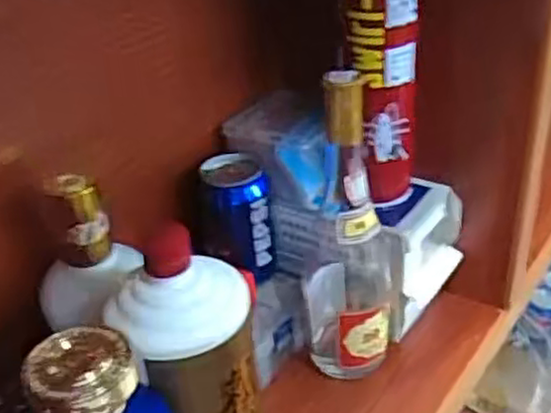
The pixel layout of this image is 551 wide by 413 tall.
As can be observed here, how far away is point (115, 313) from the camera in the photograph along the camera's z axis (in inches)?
17.20

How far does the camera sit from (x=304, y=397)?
0.62 m

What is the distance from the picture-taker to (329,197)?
65.1cm

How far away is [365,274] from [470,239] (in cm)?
15.5

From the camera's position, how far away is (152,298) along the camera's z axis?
1.422 ft

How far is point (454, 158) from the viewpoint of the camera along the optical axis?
704 mm

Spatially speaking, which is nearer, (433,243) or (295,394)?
(295,394)

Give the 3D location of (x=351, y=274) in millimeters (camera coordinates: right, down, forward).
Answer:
(69, 62, 648)

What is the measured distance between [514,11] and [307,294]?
1.003 feet

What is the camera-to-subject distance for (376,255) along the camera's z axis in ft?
2.07

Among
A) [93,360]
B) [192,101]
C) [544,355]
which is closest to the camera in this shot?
[93,360]

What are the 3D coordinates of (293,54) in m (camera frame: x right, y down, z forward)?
(0.019, -0.154, 0.746)

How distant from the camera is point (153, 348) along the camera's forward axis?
16.64 inches

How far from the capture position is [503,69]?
66.8 cm

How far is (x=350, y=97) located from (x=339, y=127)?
0.075ft

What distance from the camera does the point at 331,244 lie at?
64.5 centimetres

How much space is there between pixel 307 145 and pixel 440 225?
0.15 meters

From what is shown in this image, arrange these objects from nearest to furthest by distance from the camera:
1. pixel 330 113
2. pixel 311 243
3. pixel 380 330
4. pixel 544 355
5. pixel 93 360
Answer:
1. pixel 93 360
2. pixel 330 113
3. pixel 380 330
4. pixel 311 243
5. pixel 544 355

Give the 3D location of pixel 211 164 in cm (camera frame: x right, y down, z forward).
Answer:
(-5.6, -3.6, 63.6)

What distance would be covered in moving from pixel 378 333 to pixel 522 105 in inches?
10.69

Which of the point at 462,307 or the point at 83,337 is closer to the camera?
the point at 83,337

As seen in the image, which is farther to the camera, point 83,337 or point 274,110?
point 274,110

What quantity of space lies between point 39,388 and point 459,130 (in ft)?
1.54
